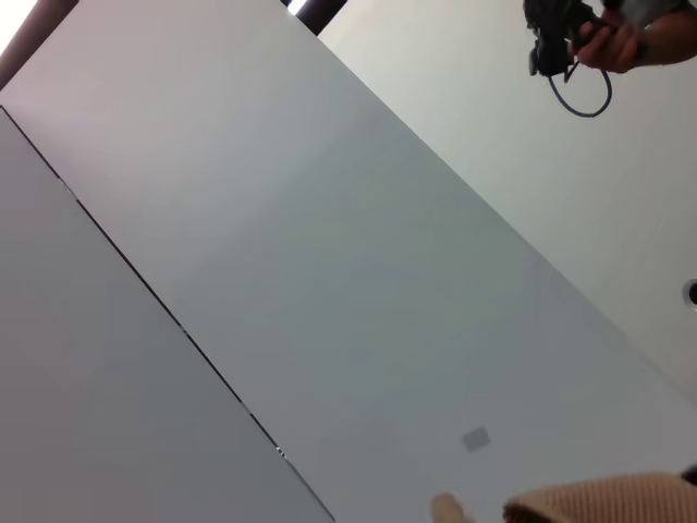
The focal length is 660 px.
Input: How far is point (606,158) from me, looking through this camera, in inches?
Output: The depth is 63.6 inches.
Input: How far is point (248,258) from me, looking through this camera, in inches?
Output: The depth is 34.2 inches.
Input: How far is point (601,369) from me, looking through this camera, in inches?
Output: The depth is 30.1 inches.
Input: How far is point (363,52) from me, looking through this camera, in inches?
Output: The depth is 71.7 inches.
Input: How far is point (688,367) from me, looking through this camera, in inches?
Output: The depth is 59.5 inches.
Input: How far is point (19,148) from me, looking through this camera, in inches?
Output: The depth is 35.7 inches.
